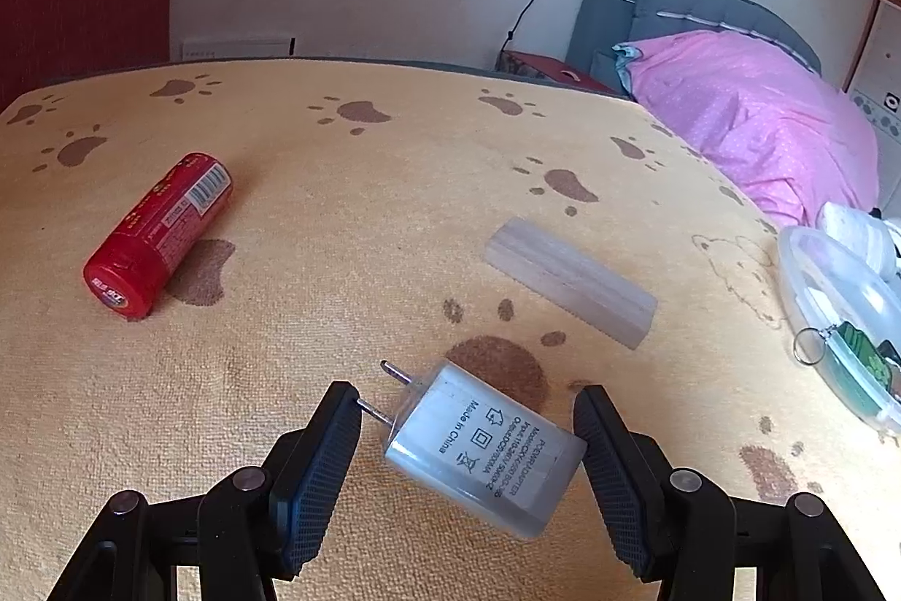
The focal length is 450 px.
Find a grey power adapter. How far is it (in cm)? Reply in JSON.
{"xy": [486, 451], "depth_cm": 9.6}
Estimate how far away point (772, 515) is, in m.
0.061
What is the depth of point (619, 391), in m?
0.188
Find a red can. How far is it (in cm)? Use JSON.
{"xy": [162, 236], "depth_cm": 15.6}
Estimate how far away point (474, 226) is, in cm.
25.2
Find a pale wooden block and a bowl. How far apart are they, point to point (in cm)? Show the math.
Pale wooden block: pixel (570, 281), depth ≈ 21.4 cm
Bowl: pixel (829, 261), depth ≈ 34.1 cm
Difference across the image ≈ 31.4 cm
Depth difference = 34.1 - 21.4 = 12.7 cm
Total distance = √(difference across the image² + depth difference²) = √(31.4² + 12.7²) = 33.9 cm
